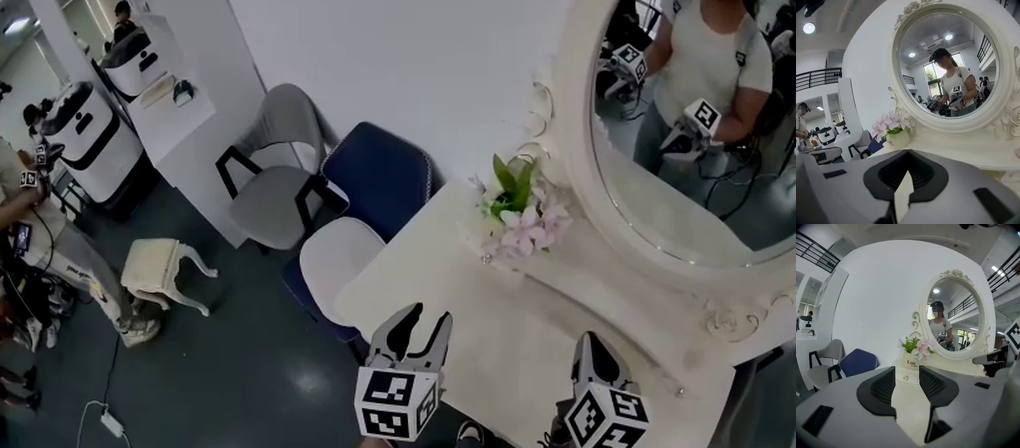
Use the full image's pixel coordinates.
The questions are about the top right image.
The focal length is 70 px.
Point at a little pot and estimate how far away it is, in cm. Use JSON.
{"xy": [897, 139], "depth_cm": 30.5}
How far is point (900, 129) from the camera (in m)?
0.338
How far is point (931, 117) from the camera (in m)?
0.288
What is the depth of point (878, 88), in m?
0.503
